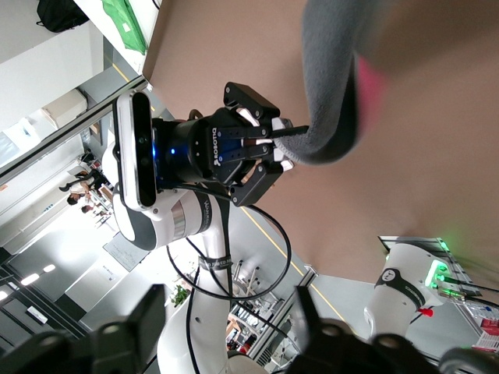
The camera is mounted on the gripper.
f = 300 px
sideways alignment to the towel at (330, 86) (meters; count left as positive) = -0.076
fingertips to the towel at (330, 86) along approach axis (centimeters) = 9.6
